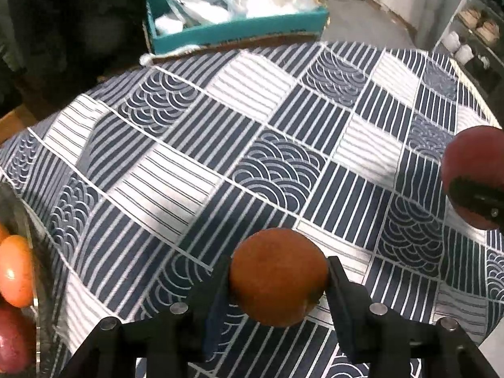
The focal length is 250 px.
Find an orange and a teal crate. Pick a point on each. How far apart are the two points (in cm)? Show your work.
Orange: pixel (277, 270), depth ≈ 9.6 cm
Teal crate: pixel (310, 23), depth ≈ 40.0 cm
Difference in the image plane ≈ 38.2 cm
Depth difference = 40.0 − 9.6 = 30.4 cm
Total distance = √(difference in the image plane² + depth difference²) = √(38.2² + 30.4²) = 48.8 cm
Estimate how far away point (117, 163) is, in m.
0.187
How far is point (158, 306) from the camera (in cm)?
15.2
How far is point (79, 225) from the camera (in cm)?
15.7
